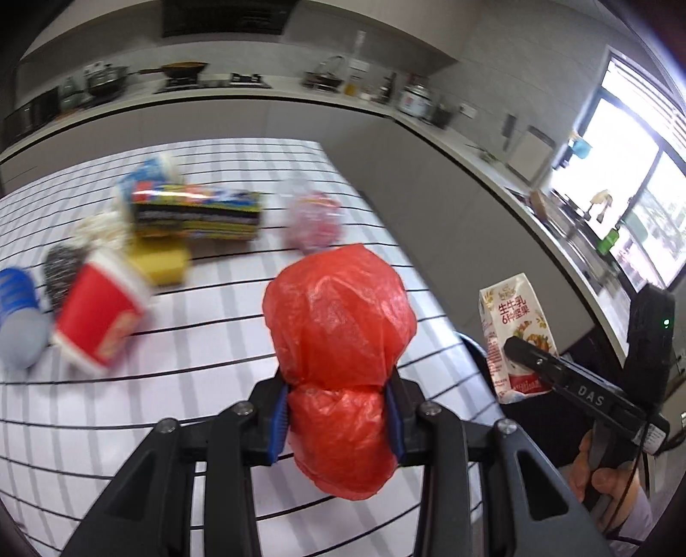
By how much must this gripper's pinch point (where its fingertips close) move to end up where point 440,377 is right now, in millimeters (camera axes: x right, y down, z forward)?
(101, 46, 96)

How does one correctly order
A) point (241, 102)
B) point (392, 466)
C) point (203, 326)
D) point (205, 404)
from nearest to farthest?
point (392, 466), point (205, 404), point (203, 326), point (241, 102)

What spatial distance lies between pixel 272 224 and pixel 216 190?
94 mm

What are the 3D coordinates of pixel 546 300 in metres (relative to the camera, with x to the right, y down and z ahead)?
(0.949, 0.039, 0.891)

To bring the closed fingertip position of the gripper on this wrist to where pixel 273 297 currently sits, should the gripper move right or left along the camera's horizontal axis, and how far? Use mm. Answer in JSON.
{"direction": "left", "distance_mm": 23}

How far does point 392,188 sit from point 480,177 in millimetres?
743

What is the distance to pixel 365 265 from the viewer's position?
0.099m

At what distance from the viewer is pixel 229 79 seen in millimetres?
1200

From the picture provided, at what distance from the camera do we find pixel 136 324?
0.159 metres

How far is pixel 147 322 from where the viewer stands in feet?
0.596

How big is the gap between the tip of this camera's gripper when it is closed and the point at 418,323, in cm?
15.8

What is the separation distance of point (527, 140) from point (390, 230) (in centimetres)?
124.0

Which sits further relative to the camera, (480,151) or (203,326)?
(480,151)

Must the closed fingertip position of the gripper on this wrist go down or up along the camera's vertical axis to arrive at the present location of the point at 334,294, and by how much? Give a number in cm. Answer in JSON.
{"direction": "up", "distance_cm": 3.4}

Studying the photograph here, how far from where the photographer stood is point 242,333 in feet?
0.668

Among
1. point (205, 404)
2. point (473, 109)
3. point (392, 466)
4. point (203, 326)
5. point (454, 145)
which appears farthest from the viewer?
point (473, 109)

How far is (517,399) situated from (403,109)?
7.052ft

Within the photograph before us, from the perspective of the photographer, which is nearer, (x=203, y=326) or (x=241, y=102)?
(x=203, y=326)

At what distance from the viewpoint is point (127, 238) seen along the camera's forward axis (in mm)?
198

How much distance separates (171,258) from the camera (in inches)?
8.01

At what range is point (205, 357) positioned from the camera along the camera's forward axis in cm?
18.2

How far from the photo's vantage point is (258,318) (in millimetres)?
217

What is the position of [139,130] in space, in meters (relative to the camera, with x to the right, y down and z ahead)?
(-1.112, -0.927, 0.964)

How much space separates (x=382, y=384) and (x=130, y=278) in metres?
0.177

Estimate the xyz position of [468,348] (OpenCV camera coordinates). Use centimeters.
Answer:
(31.1, 13.0, 54.4)

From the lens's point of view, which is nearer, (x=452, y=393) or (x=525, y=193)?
(x=452, y=393)

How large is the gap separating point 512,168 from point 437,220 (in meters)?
0.723
